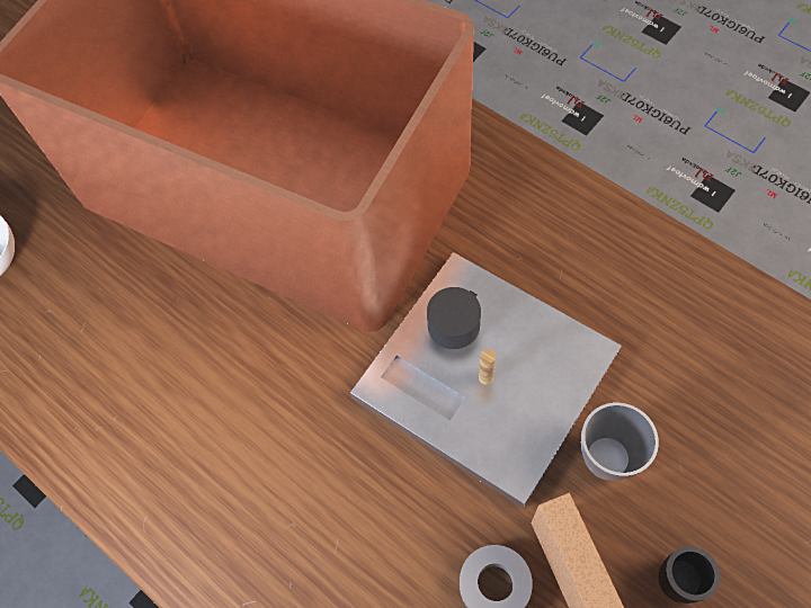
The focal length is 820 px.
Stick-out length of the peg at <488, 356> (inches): 2.2 inches
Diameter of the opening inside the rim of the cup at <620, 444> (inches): 2.4 inches
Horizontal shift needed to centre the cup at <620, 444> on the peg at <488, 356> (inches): 5.4 inches
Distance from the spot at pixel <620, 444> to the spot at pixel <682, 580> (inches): 5.2 inches
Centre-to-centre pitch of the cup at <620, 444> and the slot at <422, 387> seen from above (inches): 7.4 inches
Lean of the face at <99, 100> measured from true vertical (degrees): 0°
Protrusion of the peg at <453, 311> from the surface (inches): 1.3 inches
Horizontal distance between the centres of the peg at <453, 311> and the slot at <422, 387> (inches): 2.9 inches
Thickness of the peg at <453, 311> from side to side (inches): 2.1 inches
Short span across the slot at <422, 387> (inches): 1.1 inches
